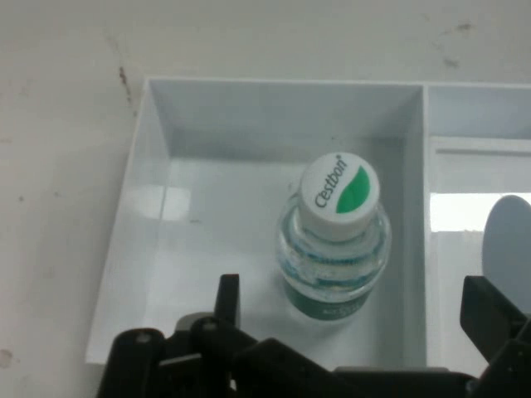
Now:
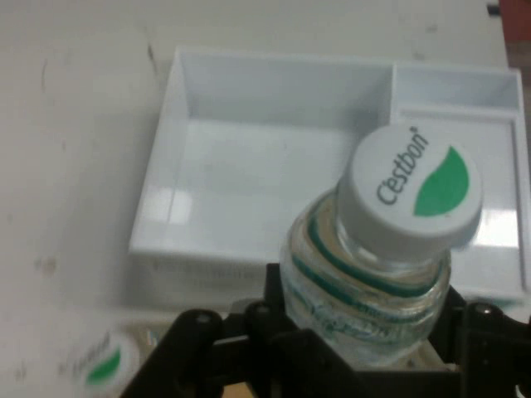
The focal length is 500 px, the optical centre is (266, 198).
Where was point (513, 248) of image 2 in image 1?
out of view
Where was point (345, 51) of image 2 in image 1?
[359, 62]
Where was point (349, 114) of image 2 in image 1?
[368, 142]
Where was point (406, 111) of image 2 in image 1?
[445, 146]
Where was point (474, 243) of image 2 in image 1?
out of view
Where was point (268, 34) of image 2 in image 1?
[264, 44]
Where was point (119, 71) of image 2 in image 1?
[85, 99]
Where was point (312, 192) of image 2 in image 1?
hidden
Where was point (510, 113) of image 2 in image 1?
out of view
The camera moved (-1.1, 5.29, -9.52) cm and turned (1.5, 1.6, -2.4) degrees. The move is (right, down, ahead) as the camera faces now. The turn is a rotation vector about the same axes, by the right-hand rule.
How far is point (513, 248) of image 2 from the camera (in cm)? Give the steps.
Match in image 1: out of view, so can't triangulate
Depth ~ 37.5 cm
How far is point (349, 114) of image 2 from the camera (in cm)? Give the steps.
Match in image 1: (368, 142)
Lens distortion: small
Corrected for the turn = (368, 142) rotated by (-1.5, -1.6, 2.4) degrees = (355, 159)
Disparity in y = 159 - 114 = 45 px
Pixels from centre = 159 - 198 = -39 px
Depth = (focal length * move down - pixels from centre * move ahead) / disparity = (500 * 5.29 - (-39) * (-9.52)) / 45 = (2645 - 371.28) / 45 = 2273.72 / 45 = 50.5 cm
